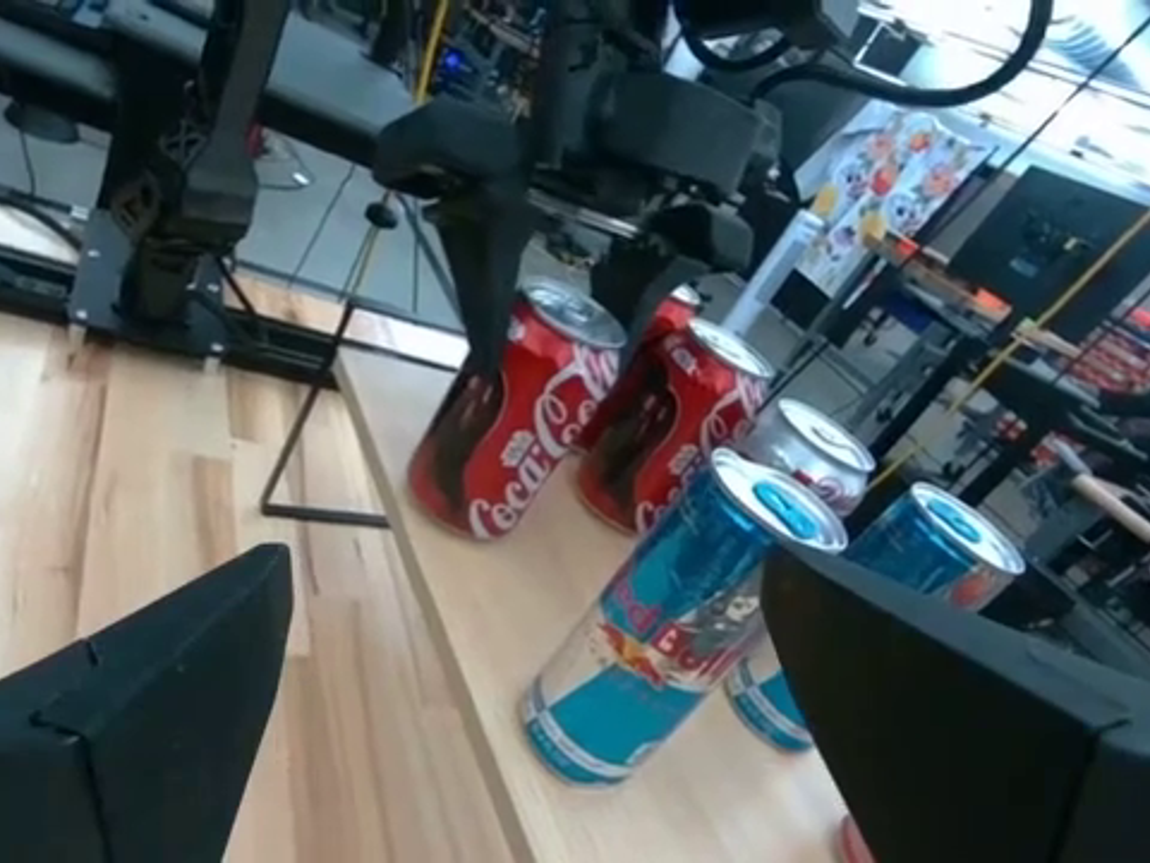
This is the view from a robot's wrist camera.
> Quick question, how long is the tall blue can at 669,626?
~14.0 centimeters
> Tell me how wide the tall blue can at 669,626 is.
~4.8 centimeters
> Checking: how far is the red can at 513,411 from the tall blue can at 669,626?
~12.4 centimeters
> Which is at less depth: the red can at 513,411 or the tall blue can at 669,626?
the tall blue can
